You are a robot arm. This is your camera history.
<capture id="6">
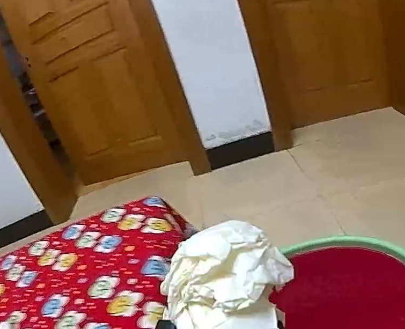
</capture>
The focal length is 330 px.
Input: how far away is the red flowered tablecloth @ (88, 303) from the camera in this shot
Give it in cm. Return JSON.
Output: {"answer_cm": 33.7}
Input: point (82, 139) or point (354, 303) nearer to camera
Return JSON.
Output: {"answer": "point (354, 303)"}
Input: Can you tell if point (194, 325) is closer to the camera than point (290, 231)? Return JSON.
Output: {"answer": true}
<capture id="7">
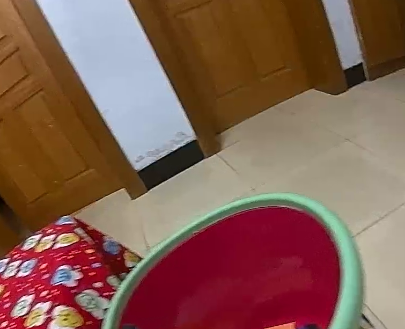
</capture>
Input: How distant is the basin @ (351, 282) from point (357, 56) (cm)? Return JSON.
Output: {"answer_cm": 198.7}
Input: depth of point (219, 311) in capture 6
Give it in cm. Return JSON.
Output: {"answer_cm": 9.4}
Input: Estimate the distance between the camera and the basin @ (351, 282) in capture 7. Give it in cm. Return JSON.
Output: {"answer_cm": 20.2}
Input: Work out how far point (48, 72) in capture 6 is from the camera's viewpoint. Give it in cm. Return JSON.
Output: {"answer_cm": 177.1}
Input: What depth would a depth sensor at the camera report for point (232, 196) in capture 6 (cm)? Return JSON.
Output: {"answer_cm": 147.5}
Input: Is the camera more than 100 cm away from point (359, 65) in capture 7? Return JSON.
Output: {"answer": true}
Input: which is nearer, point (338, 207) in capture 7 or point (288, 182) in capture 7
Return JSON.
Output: {"answer": "point (338, 207) in capture 7"}
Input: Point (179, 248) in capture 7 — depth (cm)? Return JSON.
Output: {"answer_cm": 36.9}
